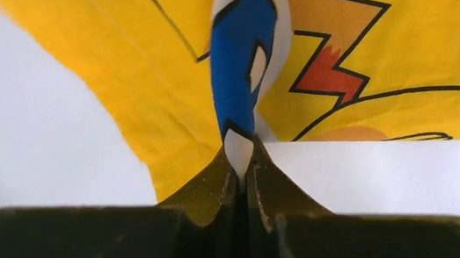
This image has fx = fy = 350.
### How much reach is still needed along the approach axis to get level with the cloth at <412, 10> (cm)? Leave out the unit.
2.5

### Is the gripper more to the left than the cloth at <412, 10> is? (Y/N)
Y

